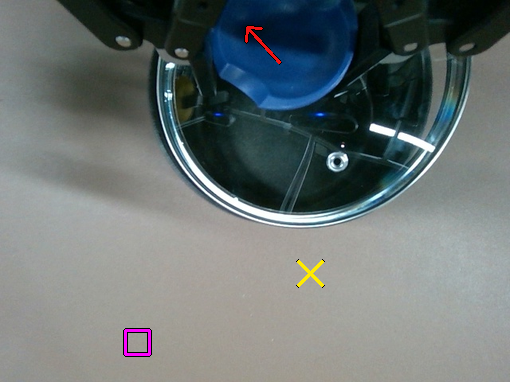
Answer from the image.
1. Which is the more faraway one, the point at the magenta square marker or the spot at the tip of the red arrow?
the point at the magenta square marker
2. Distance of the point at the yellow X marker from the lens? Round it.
26 cm
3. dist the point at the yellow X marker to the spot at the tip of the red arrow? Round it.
20 cm
